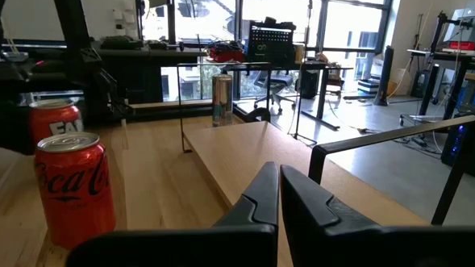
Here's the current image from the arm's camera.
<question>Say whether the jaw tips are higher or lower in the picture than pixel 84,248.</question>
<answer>Higher</answer>
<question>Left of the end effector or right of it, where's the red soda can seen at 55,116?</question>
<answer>Left</answer>
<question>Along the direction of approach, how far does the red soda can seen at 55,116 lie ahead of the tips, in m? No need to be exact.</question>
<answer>0.27m</answer>
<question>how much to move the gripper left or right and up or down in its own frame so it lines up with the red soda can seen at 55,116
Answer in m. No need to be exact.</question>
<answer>0.31m to the left; 0.06m down</answer>
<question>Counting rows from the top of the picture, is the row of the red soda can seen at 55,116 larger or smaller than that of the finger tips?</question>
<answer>Smaller</answer>
